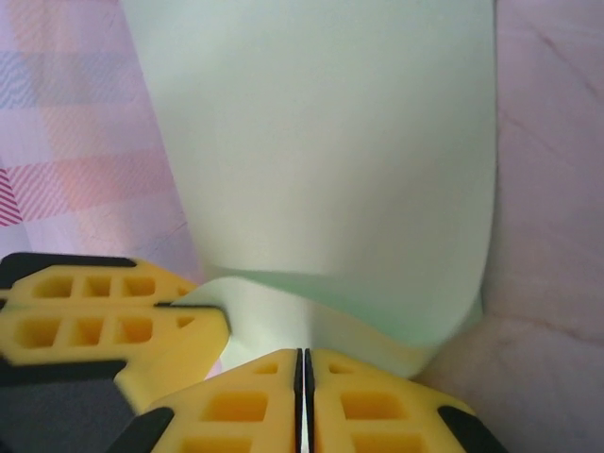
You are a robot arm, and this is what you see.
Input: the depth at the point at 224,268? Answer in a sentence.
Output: The depth is 123mm.
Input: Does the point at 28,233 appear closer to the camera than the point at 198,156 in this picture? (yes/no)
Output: No
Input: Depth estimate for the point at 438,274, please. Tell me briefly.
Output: Roughly 66mm from the viewpoint.
